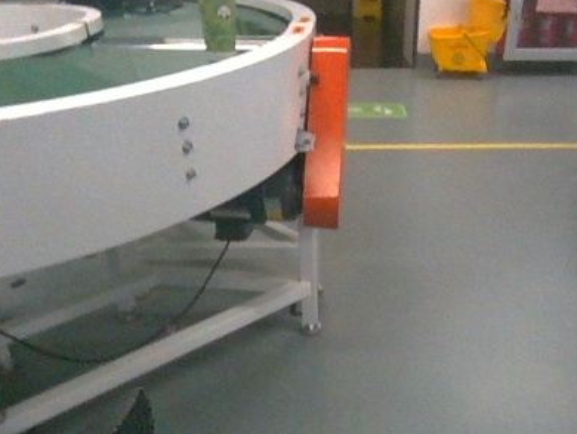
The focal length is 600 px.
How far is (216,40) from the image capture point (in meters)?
1.301

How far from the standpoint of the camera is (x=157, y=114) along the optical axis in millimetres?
992

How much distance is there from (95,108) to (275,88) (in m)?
0.396

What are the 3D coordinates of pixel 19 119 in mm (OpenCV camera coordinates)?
(-365, -132, 875)

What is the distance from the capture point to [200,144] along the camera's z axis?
106.7 cm

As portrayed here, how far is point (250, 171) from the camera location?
3.917 feet

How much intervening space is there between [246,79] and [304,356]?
2.765 feet

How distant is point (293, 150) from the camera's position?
133.9cm

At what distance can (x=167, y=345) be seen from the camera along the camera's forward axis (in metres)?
1.464

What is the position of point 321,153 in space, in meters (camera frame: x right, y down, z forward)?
(0.078, -0.143, 1.375)

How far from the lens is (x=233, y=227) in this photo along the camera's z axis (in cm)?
147.9

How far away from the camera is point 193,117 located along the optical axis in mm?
1042

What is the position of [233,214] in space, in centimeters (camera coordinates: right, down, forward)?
(-12.7, -0.5, 143.6)

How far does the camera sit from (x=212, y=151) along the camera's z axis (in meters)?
1.094
